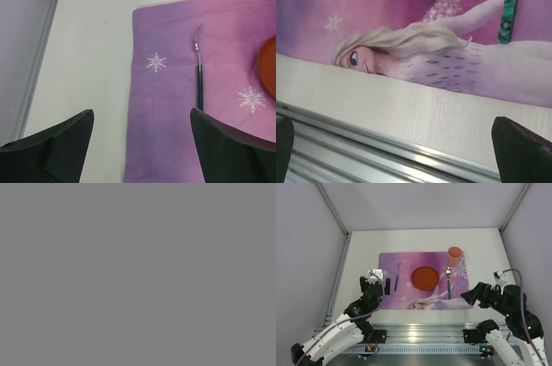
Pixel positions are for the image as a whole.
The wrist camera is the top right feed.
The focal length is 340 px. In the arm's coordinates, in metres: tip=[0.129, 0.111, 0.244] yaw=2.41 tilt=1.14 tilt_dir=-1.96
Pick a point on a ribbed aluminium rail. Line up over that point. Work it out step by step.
Ribbed aluminium rail: at (383, 167)
Going straight down, the gripper lands at: (530, 124)
Gap right in the image ≈ -0.193 m
Gap up in the image ≈ -0.055 m
Image right, in the arm's axes = (cos(yaw), sin(yaw)) = (cos(2.41), sin(2.41)) = (-0.744, 0.668)
Image up, in the arm's axes = (-sin(yaw), cos(yaw)) = (-0.668, -0.744)
Move = gap right × image right + gap up × image up = -0.193 × (-0.744, 0.668) + (-0.055) × (-0.668, -0.744) = (0.180, -0.088) m
Target = tip + move = (0.129, 0.111) + (0.180, -0.088) = (0.309, 0.023) m
Distance to move = √(0.180² + (-0.088)²) = 0.200 m
Lined up before the move (within 0.02 m)? 0.200 ≥ 0.02, so no
